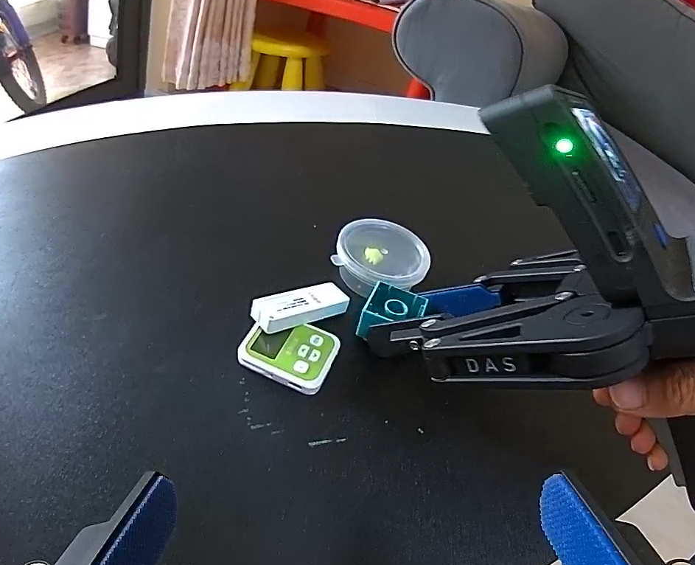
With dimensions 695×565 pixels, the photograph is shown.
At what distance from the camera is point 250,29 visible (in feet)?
3.946

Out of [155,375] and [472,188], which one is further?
[472,188]

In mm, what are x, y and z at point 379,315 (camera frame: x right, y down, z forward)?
(17, 17, 239)

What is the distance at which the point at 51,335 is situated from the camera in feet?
0.708

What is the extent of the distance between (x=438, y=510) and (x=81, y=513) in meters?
0.166

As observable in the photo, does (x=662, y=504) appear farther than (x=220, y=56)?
No

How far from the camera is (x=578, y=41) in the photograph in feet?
3.021

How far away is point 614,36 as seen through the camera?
856 mm

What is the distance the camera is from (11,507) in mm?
144

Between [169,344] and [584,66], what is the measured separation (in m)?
1.157

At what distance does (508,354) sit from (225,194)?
0.258 metres

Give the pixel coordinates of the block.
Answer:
(390, 310)

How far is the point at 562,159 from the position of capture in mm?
127

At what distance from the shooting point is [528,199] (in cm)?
45.0

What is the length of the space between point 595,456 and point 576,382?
5.67 inches

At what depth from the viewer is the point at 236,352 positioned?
235 mm

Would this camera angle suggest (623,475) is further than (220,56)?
No

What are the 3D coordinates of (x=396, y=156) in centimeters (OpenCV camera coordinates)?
(4.8, -12.8, 44.3)
